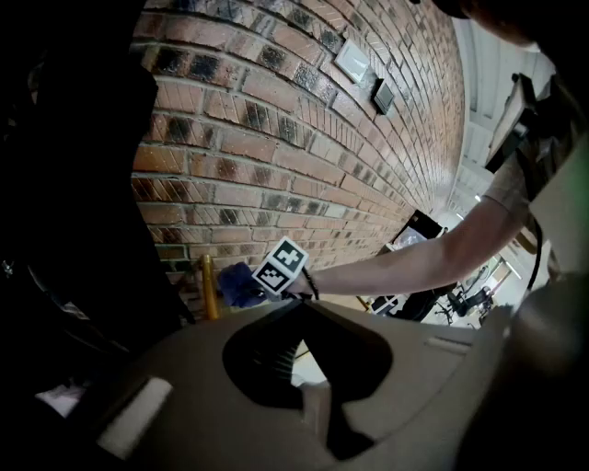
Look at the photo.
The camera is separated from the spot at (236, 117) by 197 millimeters.
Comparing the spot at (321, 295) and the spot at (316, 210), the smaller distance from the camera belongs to the spot at (316, 210).
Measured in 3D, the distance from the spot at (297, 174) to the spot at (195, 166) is 236 millimeters.
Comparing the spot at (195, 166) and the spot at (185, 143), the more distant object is the spot at (195, 166).
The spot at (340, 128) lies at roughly 302 millimeters from the camera.
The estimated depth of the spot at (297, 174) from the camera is 344 millimeters.
